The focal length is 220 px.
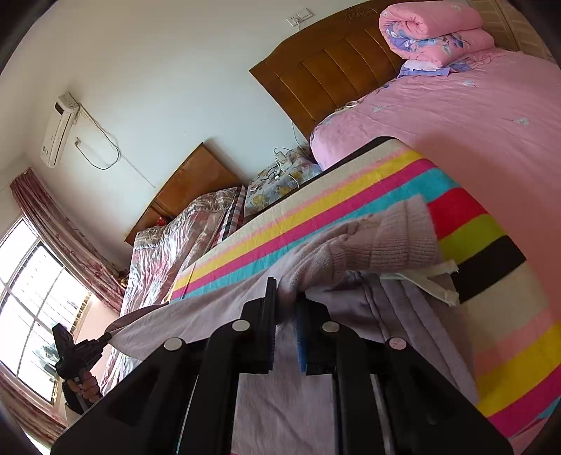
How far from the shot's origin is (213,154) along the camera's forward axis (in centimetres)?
156.1

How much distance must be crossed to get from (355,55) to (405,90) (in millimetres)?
470

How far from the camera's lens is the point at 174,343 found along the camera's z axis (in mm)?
66

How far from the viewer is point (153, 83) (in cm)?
114.5

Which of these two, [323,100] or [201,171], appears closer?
[323,100]

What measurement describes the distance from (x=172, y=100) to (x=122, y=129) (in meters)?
0.554

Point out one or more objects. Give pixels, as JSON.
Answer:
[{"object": "white drawstring", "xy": [431, 284]}, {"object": "pants", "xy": [368, 245]}]

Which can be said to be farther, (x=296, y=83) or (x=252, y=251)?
(x=296, y=83)

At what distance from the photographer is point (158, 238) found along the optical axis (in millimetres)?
1712

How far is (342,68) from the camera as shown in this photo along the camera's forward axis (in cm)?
104.2

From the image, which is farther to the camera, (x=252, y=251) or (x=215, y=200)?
(x=215, y=200)

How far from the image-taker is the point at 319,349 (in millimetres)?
71

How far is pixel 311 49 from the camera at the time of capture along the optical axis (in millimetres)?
1004

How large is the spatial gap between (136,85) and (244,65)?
89.4 centimetres

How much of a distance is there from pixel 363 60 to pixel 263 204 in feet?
3.897

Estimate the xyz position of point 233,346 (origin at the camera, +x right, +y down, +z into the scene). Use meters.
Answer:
(-0.017, 0.041, 0.069)

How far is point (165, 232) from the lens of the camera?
5.600 ft

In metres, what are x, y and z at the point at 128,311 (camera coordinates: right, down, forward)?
(-1.245, 0.649, 1.354)
